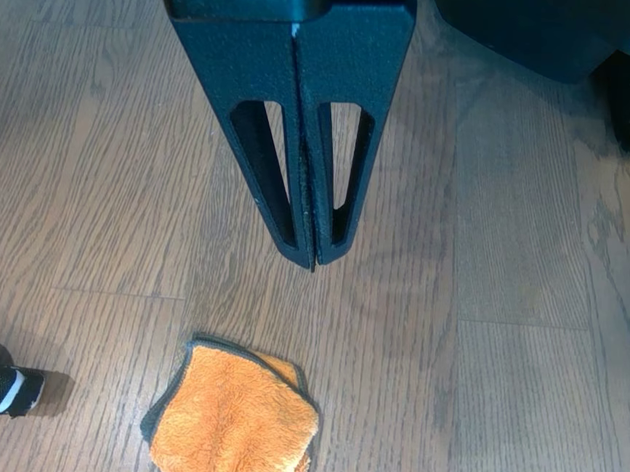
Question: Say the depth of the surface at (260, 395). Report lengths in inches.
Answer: Roughly 15 in.

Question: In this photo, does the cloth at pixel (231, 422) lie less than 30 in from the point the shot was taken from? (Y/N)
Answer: Y.

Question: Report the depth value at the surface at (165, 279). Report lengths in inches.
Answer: Roughly 18 in.

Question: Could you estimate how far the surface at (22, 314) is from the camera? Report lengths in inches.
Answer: Roughly 18 in.

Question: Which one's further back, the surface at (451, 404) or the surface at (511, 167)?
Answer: The surface at (511, 167).

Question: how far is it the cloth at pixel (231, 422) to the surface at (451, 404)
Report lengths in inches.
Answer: Roughly 7 in.

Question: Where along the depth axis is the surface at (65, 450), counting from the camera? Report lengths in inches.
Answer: Roughly 16 in.

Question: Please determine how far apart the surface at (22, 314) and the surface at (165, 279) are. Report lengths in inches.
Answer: Roughly 5 in.

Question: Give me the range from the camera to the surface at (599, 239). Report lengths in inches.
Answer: Roughly 18 in.

